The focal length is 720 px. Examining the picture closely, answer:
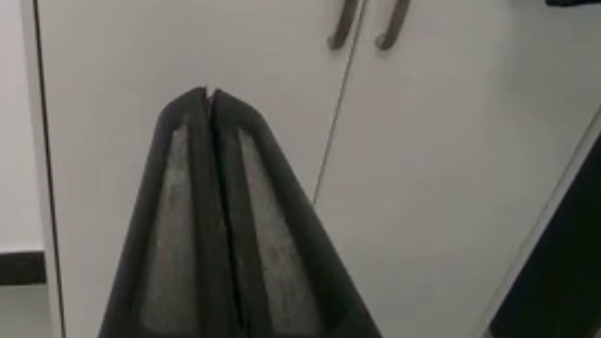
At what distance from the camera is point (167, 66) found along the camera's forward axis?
0.570 metres

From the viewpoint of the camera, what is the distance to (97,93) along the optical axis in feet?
1.848

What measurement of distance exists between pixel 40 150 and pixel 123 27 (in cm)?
13.7

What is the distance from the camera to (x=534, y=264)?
3.769ft

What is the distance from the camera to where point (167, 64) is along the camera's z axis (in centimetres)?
56.9

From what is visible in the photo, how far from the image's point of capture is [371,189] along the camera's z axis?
75.7 centimetres

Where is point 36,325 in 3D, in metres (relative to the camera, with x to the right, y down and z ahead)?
(-0.424, 0.254, 1.089)

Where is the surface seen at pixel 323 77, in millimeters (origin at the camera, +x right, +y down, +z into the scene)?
(17, -80, 634)

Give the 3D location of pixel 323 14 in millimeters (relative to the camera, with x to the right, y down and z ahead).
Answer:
(16, -125, 585)

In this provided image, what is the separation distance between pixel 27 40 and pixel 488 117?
444mm

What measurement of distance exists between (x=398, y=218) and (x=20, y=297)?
0.673m

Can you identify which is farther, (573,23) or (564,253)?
(564,253)

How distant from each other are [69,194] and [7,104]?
0.347 metres

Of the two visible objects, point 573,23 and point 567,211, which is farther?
point 567,211

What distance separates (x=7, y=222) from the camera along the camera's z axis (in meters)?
1.060

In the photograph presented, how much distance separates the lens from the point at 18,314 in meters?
1.105

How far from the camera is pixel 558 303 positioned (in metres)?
1.109

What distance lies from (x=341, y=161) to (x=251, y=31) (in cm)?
19.1

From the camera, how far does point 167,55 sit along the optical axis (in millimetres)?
562

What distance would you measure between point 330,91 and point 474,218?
276 millimetres
